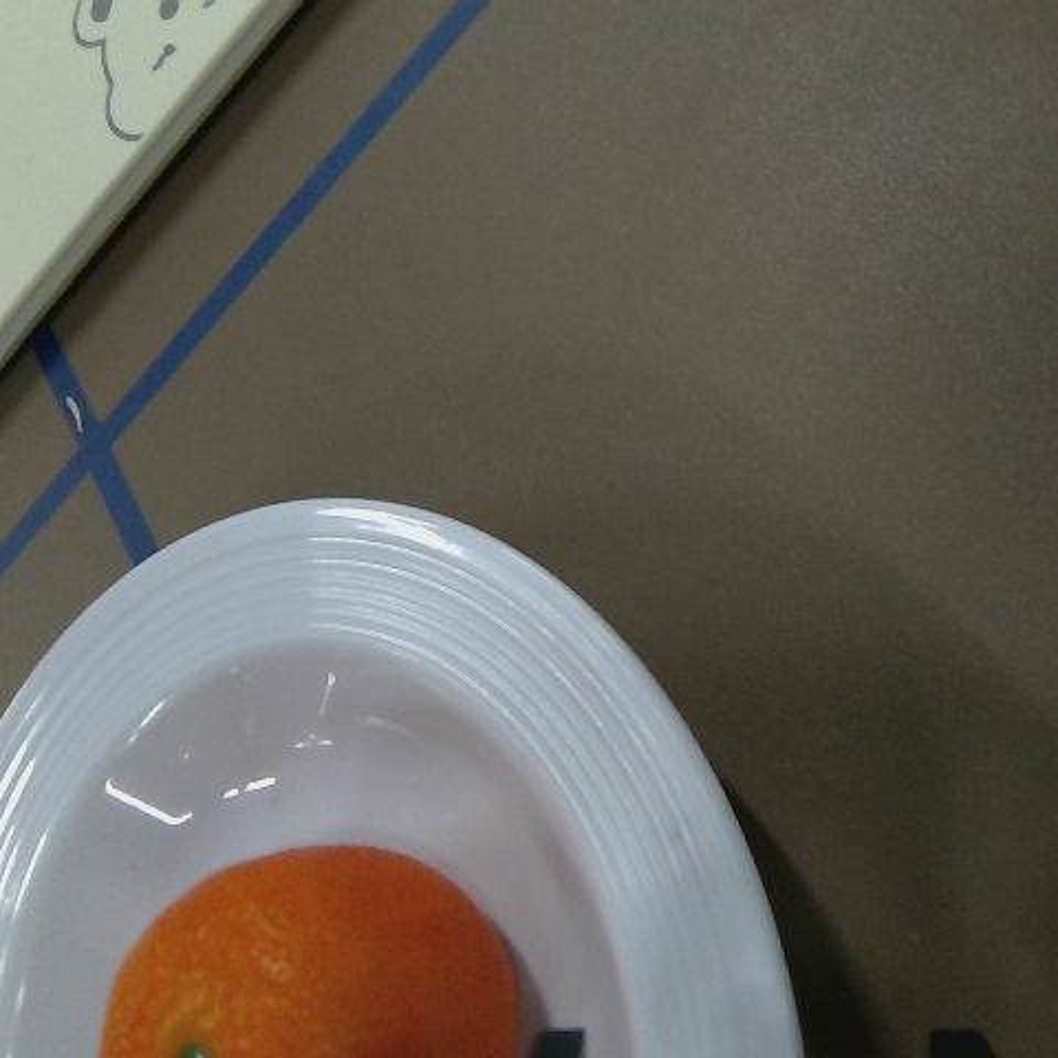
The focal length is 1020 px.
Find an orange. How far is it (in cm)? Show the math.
Location: (333, 948)
Edge pixels: (131, 952), (508, 952)
Size in the image = 508 - 131 = 377 px
Real size: about 6.5 cm
Distance = focal length * real size / size in the image = 1020 * 6.5 / 377 = 17.6 cm
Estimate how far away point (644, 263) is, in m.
0.232
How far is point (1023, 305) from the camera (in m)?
0.192
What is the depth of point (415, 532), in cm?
20.0
